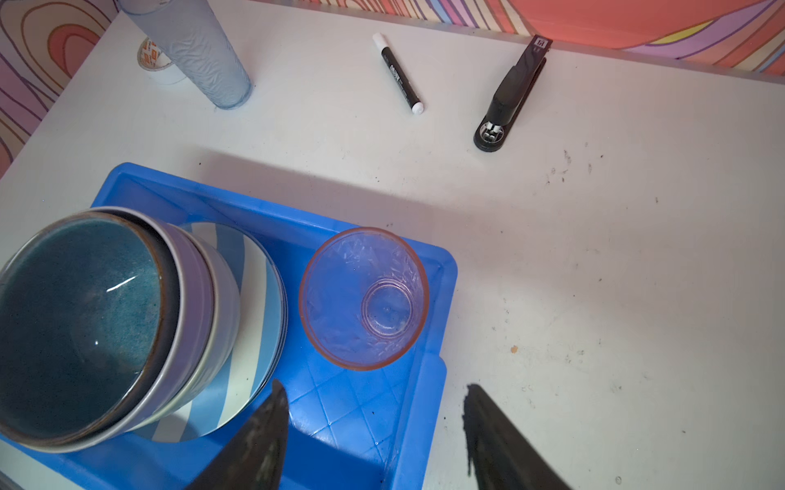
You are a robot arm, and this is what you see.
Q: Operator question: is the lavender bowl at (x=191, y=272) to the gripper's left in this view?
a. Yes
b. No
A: a. Yes
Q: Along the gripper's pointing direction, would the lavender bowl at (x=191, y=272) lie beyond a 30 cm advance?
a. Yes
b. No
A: b. No
